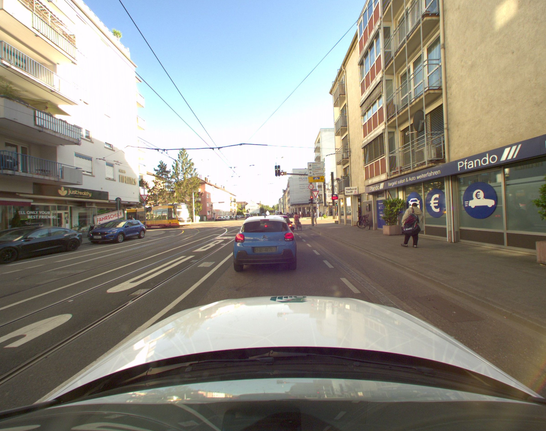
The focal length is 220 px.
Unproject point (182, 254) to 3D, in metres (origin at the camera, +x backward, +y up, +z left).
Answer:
(-9.09, -1.54, 3.55)

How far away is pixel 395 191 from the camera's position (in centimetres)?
1172

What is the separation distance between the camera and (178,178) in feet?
207

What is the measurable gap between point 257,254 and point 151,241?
12049mm

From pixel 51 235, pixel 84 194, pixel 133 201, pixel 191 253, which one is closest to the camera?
pixel 191 253

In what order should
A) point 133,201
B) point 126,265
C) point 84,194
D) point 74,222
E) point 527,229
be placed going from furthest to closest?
point 133,201 > point 74,222 > point 84,194 > point 126,265 > point 527,229

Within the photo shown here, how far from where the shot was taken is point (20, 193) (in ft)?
45.6

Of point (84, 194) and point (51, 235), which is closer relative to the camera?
point (51, 235)

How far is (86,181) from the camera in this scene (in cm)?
1842

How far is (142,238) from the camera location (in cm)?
1867

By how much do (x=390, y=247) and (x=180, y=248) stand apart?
9163 mm

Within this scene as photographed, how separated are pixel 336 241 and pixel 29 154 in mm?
20542

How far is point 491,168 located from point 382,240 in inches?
172

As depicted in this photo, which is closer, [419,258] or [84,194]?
[419,258]

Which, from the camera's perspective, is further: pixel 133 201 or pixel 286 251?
pixel 133 201

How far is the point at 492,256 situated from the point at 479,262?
0.90m

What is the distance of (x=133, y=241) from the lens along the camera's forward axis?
16793 mm

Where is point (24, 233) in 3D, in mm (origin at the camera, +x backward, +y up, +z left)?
(-11729, -881, 12210)

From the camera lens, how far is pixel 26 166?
15659 millimetres

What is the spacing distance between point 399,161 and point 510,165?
4776 mm

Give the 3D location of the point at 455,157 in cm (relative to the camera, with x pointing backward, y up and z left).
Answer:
(-755, 205, -659)

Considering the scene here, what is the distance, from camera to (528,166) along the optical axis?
22.1ft

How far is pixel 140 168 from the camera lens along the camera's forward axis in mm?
26921
